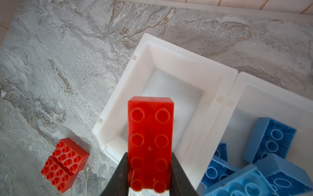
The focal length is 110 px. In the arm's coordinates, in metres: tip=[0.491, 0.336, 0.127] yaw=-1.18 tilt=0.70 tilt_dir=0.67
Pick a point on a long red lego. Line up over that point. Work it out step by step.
Long red lego: pixel (151, 136)
Spot straight below the gripper: (147, 158)
Offset right in the image ≈ 0.008 m
Offset up in the image ≈ 0.020 m
Image right, in the arm's axes = (cos(yaw), sin(yaw)) = (cos(-1.18), sin(-1.18)) = (0.381, -0.925)
Image up, in the arm's axes = (-sin(yaw), cos(yaw)) = (0.925, 0.381)
Move = offset right * image right + offset up * image up = 0.008 * (0.381, -0.925) + 0.020 * (0.925, 0.381) = (0.022, 0.000) m
Target = tip + move = (0.491, 0.336) + (0.022, 0.000) = (0.513, 0.336) m
Length of the move = sqrt(0.022^2 + 0.000^2) = 0.022 m
Lined up before the move (within 0.02 m)? 0.022 >= 0.02, so no
